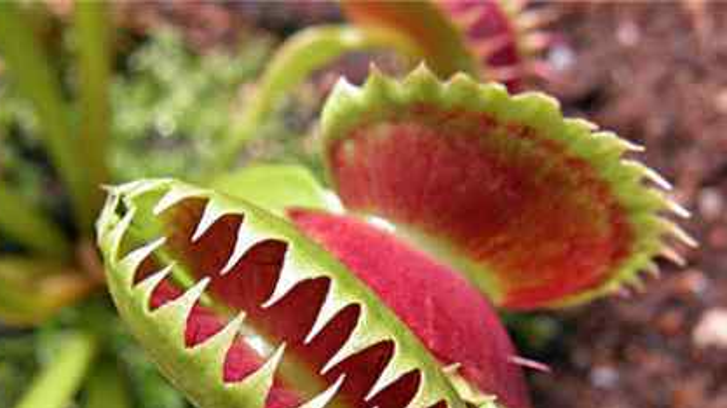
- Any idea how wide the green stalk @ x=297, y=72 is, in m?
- It's about 0.003 metres across.
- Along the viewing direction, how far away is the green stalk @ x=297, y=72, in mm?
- The camera is 142 millimetres from the green stalk @ x=297, y=72.
